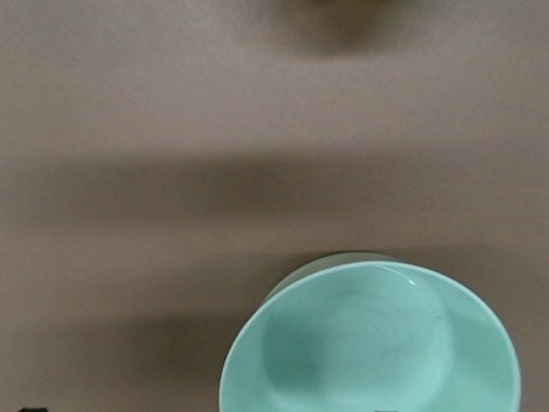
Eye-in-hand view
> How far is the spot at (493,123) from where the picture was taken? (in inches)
~9.3 in
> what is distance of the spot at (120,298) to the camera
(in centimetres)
~25.3 cm
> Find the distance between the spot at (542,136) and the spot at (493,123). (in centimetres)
~2.3 cm
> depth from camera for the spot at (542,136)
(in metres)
~0.240 m
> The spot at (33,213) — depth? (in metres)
~0.242 m
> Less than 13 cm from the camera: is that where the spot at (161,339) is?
Nope
